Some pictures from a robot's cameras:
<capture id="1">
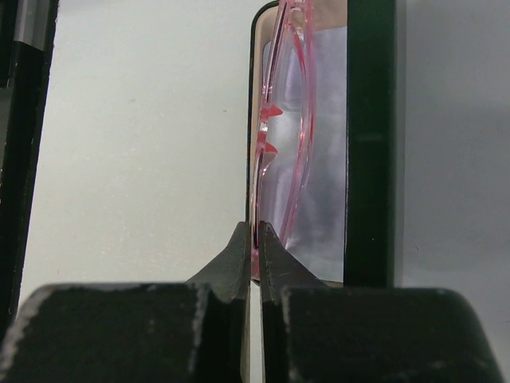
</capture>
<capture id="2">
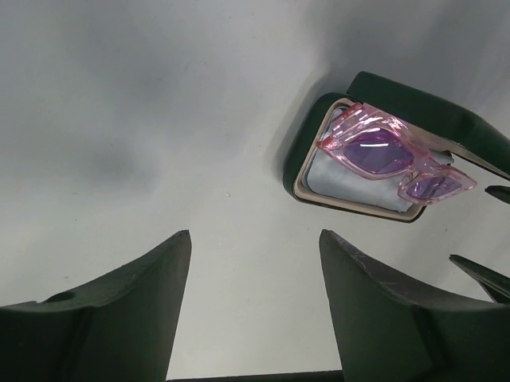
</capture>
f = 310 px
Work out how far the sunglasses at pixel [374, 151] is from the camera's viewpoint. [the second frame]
Maybe 195 millimetres.
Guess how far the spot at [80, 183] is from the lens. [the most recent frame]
The depth is 145 millimetres.
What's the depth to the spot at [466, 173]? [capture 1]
Close to 155 millimetres.
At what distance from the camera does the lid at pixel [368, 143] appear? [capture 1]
Estimated at 93 millimetres.
